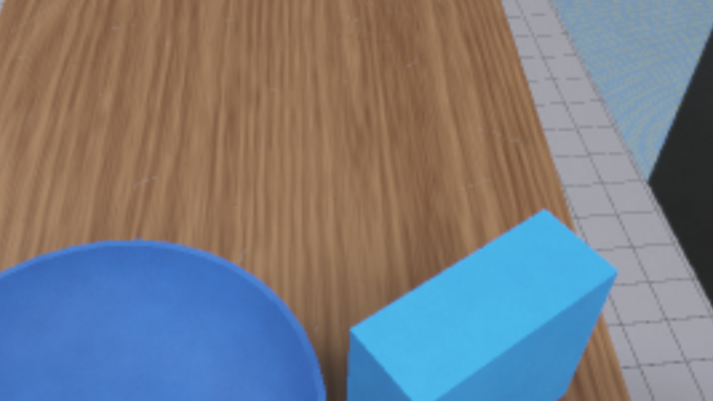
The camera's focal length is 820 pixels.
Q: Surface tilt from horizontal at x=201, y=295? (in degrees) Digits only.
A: 48
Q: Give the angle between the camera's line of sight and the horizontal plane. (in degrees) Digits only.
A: 48
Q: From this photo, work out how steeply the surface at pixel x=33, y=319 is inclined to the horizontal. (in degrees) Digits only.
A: 43
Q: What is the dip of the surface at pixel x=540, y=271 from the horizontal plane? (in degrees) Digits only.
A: 0
